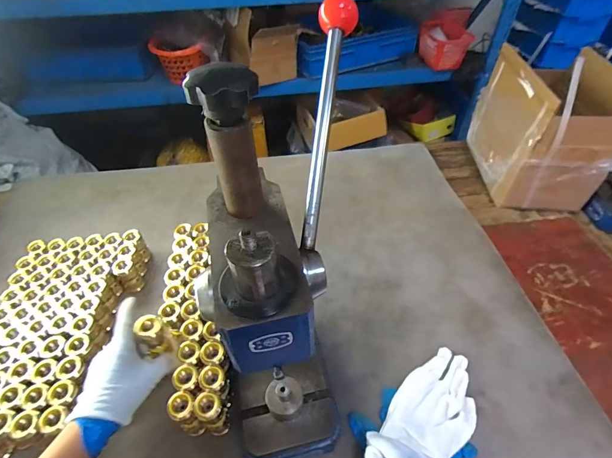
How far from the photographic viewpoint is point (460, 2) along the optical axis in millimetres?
1457

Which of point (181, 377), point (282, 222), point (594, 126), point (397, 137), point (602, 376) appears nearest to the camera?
point (282, 222)

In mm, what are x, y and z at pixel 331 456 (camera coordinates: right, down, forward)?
(32, 286, 440)

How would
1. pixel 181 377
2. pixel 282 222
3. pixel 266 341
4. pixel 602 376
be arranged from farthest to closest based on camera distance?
pixel 602 376 → pixel 181 377 → pixel 282 222 → pixel 266 341

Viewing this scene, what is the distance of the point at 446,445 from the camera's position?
431 mm

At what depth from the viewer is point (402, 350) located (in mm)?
539

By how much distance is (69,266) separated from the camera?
582mm

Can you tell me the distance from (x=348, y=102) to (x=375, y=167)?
0.680 meters

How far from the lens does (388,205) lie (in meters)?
0.754

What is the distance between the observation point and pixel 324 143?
1.012 feet

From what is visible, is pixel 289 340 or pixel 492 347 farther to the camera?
pixel 492 347

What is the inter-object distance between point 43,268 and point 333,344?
1.592 ft

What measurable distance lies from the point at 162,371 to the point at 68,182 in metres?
0.564

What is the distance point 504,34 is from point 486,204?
2.693ft

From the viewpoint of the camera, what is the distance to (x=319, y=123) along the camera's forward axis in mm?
309

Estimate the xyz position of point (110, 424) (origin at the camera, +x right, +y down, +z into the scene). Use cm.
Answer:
(-21.5, 21.5, 38.9)

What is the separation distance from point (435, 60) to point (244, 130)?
1.262 metres

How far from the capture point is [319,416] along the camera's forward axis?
0.432 metres

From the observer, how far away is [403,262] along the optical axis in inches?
25.41

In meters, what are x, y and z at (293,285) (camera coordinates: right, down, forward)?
(-0.008, 0.040, 0.247)

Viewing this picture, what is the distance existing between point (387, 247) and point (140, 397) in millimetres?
465

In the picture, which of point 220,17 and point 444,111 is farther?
point 444,111

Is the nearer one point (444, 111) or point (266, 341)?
point (266, 341)
